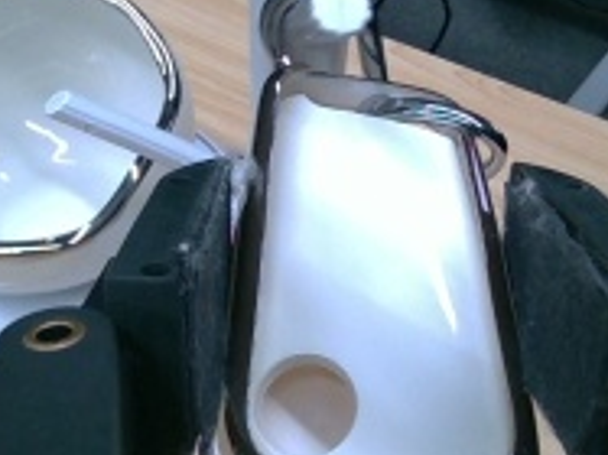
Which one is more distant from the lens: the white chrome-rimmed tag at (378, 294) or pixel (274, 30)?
pixel (274, 30)
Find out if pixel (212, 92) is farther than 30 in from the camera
no
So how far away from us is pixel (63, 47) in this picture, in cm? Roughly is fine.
30 cm
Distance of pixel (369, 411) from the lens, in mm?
78 mm
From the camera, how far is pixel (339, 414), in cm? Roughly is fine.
8 cm
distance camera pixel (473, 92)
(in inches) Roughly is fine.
17 in
